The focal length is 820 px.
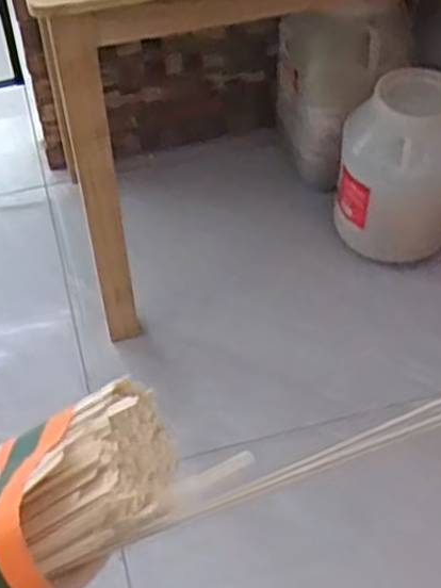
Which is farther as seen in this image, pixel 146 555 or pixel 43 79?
pixel 43 79

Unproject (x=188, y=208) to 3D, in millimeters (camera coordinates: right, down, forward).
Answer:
(-82, -214, 2063)

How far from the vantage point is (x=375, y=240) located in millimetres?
1941

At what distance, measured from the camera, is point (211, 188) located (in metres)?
2.111

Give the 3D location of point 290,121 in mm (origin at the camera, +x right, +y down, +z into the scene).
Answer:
(178, -442, 2130)

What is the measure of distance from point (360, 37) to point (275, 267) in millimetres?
571

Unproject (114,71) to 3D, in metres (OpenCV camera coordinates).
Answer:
(-0.255, -0.531, 1.970)

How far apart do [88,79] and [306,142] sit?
83.0cm

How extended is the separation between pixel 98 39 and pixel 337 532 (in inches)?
38.43

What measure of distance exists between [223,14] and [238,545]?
0.945 meters

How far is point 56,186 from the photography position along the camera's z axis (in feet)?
7.412

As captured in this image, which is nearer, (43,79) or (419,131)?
(419,131)

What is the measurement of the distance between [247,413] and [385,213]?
57.7cm

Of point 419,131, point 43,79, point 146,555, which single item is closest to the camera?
point 146,555

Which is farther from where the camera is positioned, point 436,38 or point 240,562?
point 436,38

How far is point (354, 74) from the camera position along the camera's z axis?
1940 mm

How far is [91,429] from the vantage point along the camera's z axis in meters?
0.246

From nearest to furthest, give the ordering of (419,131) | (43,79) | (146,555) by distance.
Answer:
(146,555) < (419,131) < (43,79)

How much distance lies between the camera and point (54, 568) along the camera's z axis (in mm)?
227

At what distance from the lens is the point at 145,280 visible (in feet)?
6.484

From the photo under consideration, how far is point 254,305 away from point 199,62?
61.8 centimetres

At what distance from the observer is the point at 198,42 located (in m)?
1.925

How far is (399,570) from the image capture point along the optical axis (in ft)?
4.979
